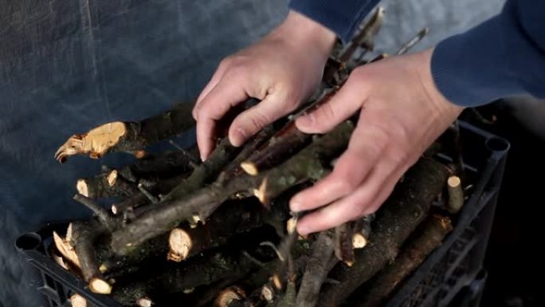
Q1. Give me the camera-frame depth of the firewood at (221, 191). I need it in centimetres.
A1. 98.1

